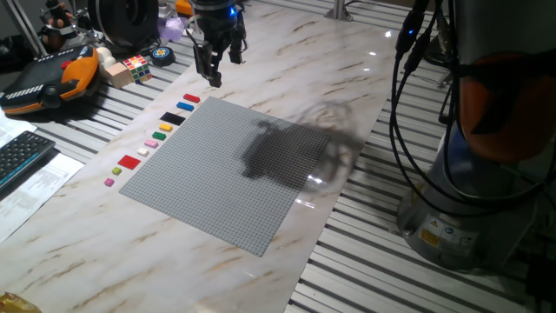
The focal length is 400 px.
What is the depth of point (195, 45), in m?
0.72
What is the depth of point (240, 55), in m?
0.83
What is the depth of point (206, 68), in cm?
73.6
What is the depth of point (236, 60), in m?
0.85
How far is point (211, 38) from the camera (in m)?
0.73
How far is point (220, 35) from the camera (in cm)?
74.3
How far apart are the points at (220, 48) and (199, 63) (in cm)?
4.9
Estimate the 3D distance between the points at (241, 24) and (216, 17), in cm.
10.9
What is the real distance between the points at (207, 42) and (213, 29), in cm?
2.6
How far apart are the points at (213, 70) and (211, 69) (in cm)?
0.5
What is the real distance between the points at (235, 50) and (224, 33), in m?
0.08
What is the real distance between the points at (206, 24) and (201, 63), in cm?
6.8
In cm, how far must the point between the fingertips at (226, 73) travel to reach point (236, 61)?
4.3
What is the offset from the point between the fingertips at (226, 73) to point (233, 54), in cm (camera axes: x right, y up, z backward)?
1.3, 4.3, -1.3
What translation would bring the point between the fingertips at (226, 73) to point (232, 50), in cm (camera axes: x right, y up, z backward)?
1.2, 4.9, -0.8
